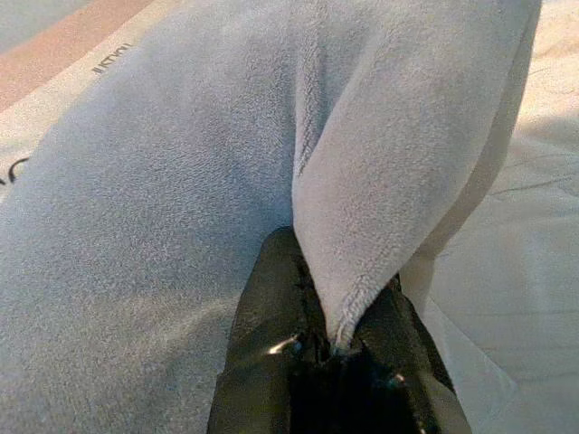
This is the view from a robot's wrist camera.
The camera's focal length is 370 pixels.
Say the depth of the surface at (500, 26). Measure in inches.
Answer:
approx. 3.4 inches
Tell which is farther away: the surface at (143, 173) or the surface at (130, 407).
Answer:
the surface at (143, 173)
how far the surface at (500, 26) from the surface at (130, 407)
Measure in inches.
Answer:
approx. 4.5 inches
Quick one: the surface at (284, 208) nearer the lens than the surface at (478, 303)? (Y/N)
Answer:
Y
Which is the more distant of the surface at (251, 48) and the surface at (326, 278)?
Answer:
the surface at (251, 48)
